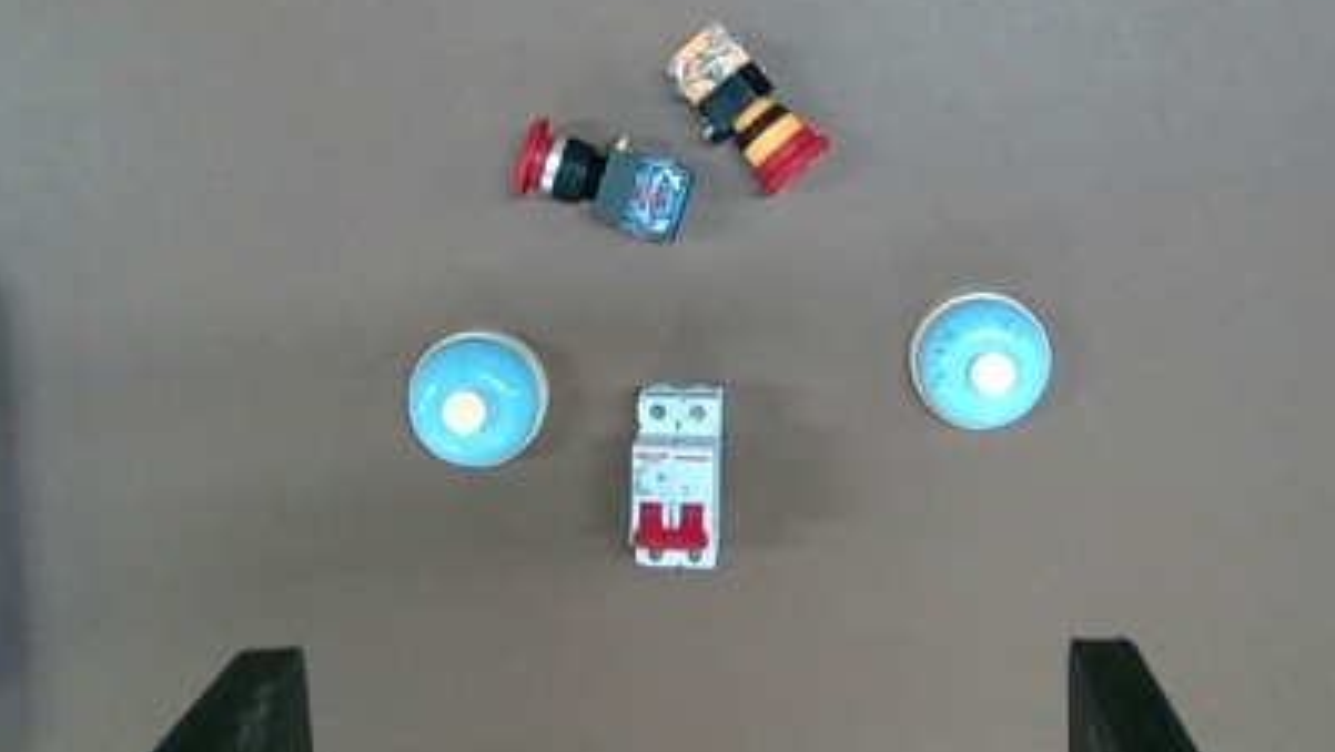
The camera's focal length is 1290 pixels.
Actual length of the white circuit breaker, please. Roughly 8 cm.
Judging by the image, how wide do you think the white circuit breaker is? Best guess: 4 cm.
